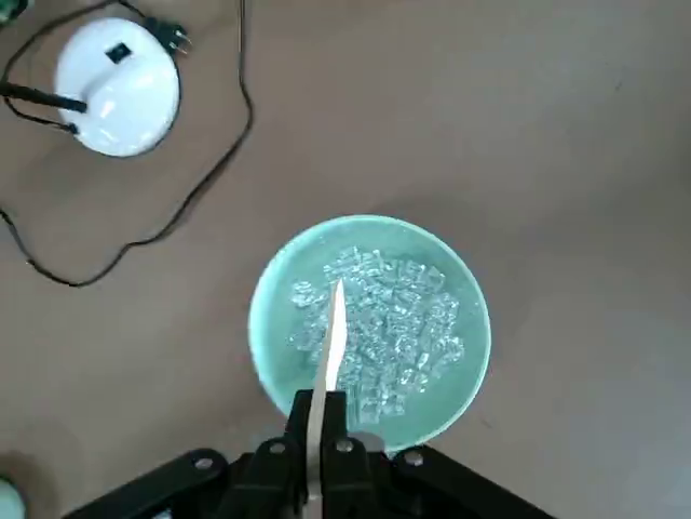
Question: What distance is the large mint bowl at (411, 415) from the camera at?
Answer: ~36.3 centimetres

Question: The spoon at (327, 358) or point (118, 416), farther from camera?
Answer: point (118, 416)

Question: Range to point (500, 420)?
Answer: ~43.0 centimetres

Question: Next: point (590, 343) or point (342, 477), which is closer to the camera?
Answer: point (342, 477)

